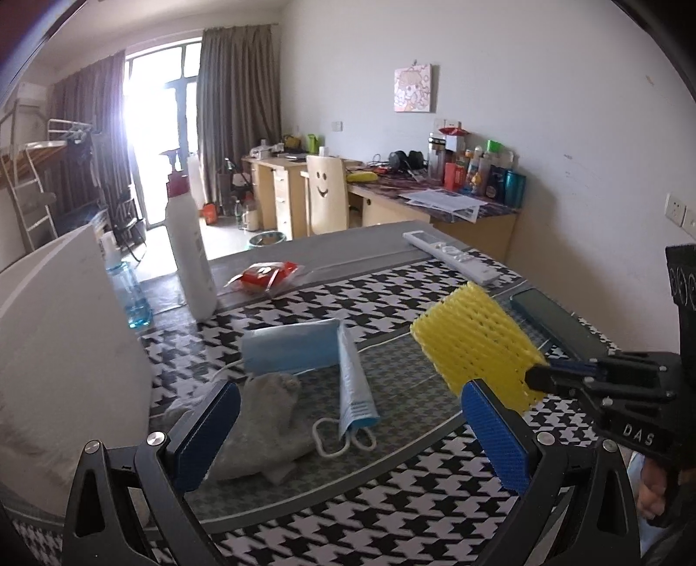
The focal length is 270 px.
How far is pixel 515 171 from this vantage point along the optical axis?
34.24 inches

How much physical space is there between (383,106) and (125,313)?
5.867 feet

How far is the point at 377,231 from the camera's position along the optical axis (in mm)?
525

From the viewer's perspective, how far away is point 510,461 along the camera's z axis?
0.206 feet

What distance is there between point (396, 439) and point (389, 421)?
18 millimetres

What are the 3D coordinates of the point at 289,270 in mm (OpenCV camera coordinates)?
(-79, -44, 345)

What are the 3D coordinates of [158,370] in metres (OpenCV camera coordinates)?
(-0.200, 0.069, 0.221)

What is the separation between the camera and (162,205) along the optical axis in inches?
111.79

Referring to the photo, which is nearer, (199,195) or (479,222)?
(479,222)

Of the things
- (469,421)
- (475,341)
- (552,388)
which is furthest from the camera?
(475,341)

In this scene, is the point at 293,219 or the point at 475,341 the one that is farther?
the point at 293,219

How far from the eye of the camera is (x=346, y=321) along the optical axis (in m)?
0.30

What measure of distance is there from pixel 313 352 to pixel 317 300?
11.5 centimetres

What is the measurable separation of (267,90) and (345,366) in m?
3.88

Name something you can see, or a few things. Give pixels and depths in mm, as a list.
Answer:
- red packet (263,276): 328 mm
- sleeve (473,348): 175 mm
- blue face mask (304,353): 220 mm
- grey sock (260,418): 166 mm
- white lotion bottle (189,248): 240 mm

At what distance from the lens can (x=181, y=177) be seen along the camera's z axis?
21.7 cm

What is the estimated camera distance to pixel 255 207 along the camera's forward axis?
8.327ft

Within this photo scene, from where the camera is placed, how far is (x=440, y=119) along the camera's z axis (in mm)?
1078
